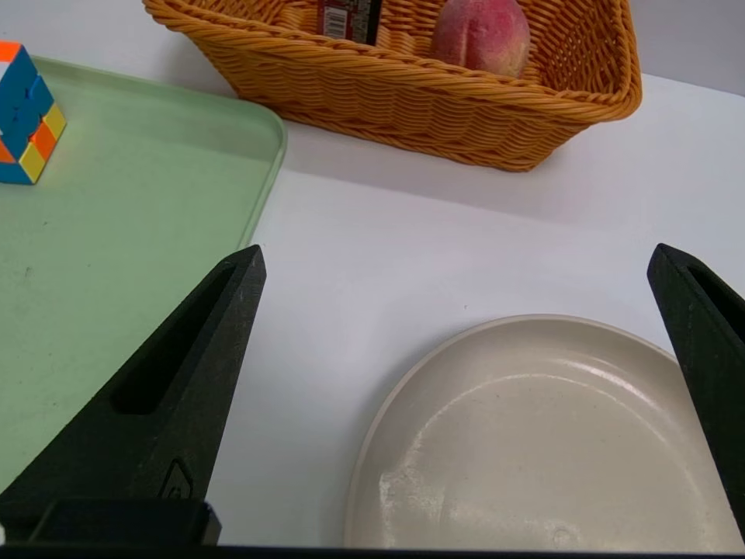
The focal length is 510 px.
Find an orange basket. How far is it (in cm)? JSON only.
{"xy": [402, 99], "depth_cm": 31.5}
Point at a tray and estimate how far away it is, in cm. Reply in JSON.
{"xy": [57, 262], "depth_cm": 27.7}
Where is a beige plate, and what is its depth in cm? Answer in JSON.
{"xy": [536, 447], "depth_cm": 25.5}
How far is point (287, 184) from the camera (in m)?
0.337
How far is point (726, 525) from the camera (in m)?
0.248
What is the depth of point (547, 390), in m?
0.272
